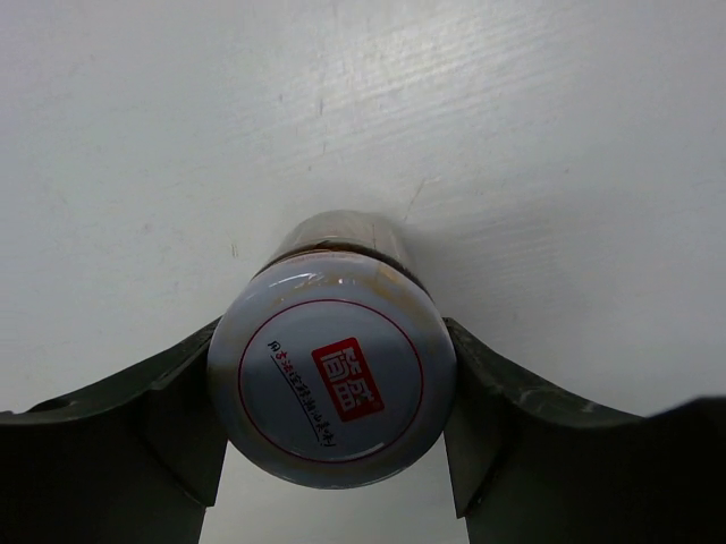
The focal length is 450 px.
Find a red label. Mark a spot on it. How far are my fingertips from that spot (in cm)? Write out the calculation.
Where the fingertips would meet: pixel (338, 326), depth ≈ 14.9 cm
Red label: pixel (342, 363), depth ≈ 11.0 cm
Ahead = object depth - fingertip depth = 11.0 - 14.9 = -3.9 cm
Right of the fingertips ≈ 0.2 cm
Down from the fingertips ≈ 0.5 cm
Total distance = sqrt(ahead^2 + right^2 + down^2) = sqrt((-3.9)^2 + 0.2^2 + 0.5^2) = 3.9 cm
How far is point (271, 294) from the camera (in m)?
0.108
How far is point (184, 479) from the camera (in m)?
0.096
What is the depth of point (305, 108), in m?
0.207
